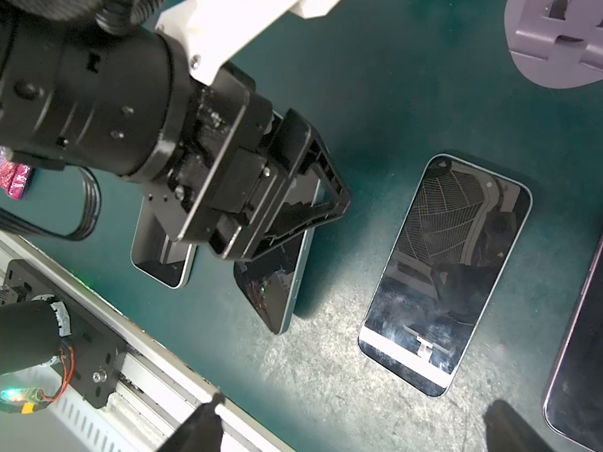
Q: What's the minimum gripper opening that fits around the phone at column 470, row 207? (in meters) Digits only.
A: 0.069
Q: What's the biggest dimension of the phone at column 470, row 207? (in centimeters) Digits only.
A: 14.7
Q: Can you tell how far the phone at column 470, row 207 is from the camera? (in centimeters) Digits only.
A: 23.9
